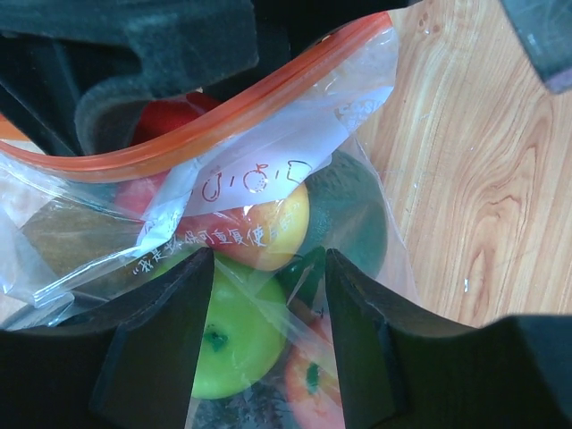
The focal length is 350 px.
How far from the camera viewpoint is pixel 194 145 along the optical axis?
109mm

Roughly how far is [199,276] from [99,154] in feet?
0.171

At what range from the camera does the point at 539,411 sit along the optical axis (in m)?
0.032

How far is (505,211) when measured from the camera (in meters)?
0.248

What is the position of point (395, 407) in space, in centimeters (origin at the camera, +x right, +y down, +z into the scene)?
(2.1, 3.6, 6.4)

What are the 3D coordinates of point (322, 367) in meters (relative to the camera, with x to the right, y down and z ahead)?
(0.019, 0.077, 0.172)

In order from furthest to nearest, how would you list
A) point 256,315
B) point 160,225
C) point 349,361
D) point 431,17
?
point 431,17 → point 256,315 → point 160,225 → point 349,361

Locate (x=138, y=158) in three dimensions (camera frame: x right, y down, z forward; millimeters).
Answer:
(-43, -16, 103)

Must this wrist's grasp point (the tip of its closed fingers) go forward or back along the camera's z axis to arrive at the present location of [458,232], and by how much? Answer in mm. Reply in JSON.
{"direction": "forward", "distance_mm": 95}

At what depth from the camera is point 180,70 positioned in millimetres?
50

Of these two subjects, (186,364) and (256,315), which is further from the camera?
(256,315)

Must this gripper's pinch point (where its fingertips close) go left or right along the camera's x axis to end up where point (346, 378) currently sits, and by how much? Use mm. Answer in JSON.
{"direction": "right", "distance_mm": 25}

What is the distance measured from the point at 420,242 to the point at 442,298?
1.73 inches

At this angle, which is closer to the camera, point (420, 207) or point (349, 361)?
point (349, 361)

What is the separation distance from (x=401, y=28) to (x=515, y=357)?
24.9cm

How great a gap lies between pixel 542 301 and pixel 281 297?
215mm

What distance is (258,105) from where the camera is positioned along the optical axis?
117 millimetres

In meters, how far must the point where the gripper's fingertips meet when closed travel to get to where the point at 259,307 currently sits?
0.025

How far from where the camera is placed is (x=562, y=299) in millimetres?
256

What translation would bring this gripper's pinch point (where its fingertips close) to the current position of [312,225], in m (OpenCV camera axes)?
(0.019, -0.014, 0.001)

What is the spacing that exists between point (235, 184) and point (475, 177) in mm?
192

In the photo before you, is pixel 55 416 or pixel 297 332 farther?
pixel 297 332

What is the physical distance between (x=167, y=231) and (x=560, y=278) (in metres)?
0.283

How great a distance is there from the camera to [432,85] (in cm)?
23.7

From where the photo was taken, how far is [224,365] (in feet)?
0.503

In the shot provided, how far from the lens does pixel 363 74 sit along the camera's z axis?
0.507 ft

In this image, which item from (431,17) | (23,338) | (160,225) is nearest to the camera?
(23,338)
